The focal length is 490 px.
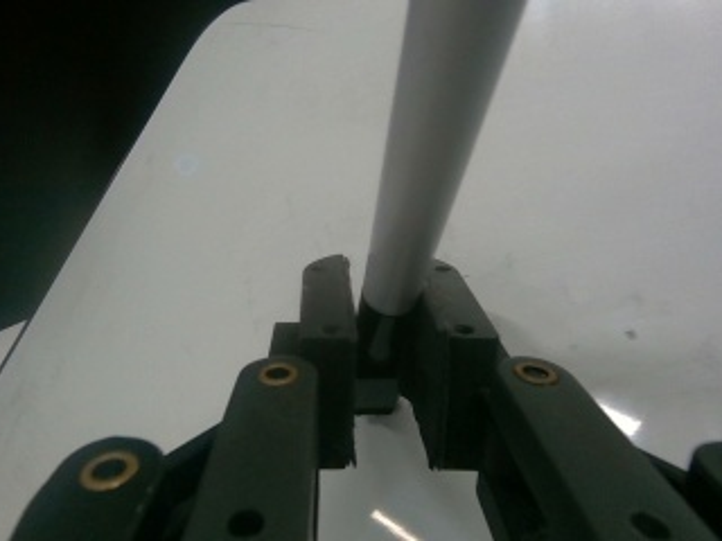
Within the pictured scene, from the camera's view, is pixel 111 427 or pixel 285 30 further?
pixel 285 30

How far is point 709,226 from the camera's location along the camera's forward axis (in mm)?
99

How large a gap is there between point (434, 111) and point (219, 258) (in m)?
0.141

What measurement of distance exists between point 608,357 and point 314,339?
6.0 cm

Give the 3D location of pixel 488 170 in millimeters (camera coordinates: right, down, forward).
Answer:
(34, -27, 133)

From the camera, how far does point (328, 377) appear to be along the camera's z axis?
7.7 centimetres

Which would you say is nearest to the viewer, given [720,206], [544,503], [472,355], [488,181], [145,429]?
[544,503]

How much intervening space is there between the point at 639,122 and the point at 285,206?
0.109 m

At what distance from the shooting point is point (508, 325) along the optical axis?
0.369 ft

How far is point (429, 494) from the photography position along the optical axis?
90 mm

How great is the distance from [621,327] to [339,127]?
11.6 centimetres

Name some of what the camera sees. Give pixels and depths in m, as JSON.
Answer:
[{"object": "marker", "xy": [436, 136], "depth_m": 0.061}, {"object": "whiteboard", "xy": [644, 226], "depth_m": 0.105}]

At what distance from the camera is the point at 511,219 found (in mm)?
123

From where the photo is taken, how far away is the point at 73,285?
24.5cm

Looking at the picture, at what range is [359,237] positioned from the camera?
0.477ft

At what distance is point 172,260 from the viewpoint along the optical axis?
0.202 meters

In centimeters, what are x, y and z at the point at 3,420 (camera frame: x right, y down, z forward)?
(-17.4, 7.3, 22.7)

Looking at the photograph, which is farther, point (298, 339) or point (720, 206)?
point (720, 206)
